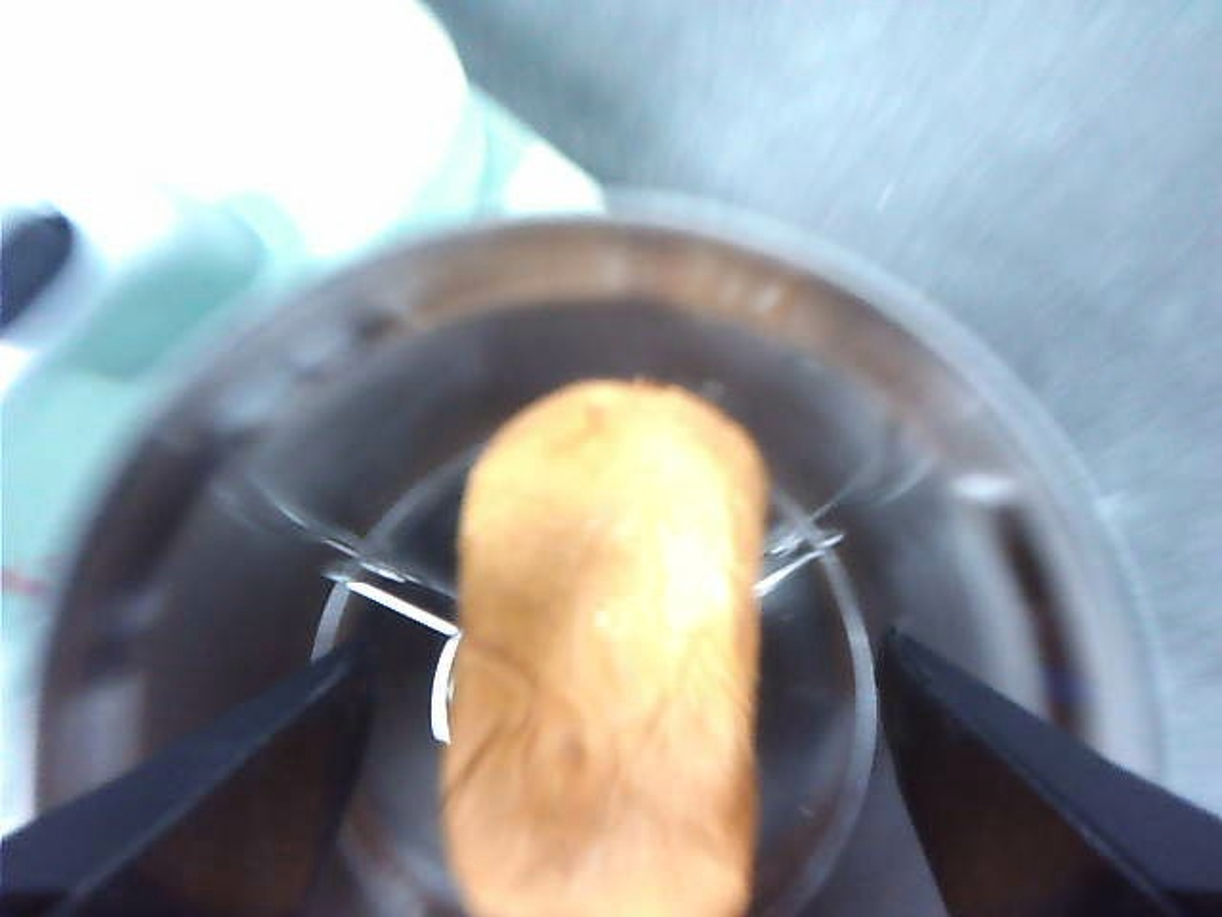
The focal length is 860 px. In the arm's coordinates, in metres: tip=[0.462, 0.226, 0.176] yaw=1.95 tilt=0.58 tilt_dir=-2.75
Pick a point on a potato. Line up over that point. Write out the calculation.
Potato: pixel (600, 763)
Spot straight below the gripper: (633, 662)
Offset right in the image ≈ -0.004 m
Offset up in the image ≈ -0.013 m
Image right, in the arm's axes = (cos(yaw), sin(yaw)) = (cos(1.95), sin(1.95)) = (-0.370, 0.929)
Image up, in the arm's axes = (-sin(yaw), cos(yaw)) = (-0.929, -0.370)
Move = offset right × image right + offset up × image up = -0.004 × (-0.370, 0.929) + (-0.013) × (-0.929, -0.370) = (0.014, 0.001) m
New position = tip + move = (0.462, 0.226) + (0.014, 0.001) = (0.476, 0.227) m
Distance to move = √(0.014² + 0.001²) = 0.014 m
Lined up to begin with (within 0.02 m)? 0.014 < 0.02, so yes
